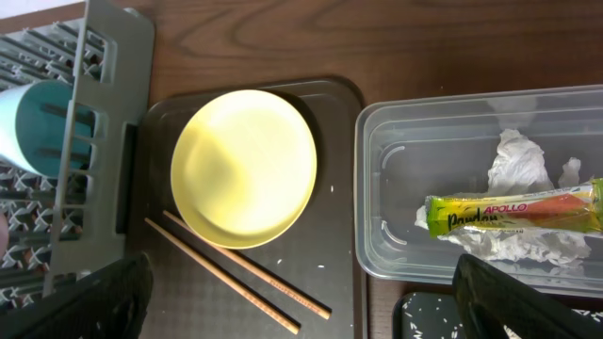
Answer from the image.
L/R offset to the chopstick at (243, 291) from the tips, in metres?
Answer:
Close to 0.06 metres to the left.
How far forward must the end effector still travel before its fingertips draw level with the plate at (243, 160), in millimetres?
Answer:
273 millimetres.
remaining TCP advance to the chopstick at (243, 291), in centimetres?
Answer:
About 19 centimetres.
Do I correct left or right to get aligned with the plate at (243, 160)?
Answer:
Left, I think.
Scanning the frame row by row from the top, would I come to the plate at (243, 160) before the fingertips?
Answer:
Yes.
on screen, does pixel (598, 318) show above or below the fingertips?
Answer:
In the 2D image, pixel (598, 318) is below the fingertips.
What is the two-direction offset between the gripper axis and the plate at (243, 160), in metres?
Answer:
Shift 0.07 metres to the left and 0.08 metres down.
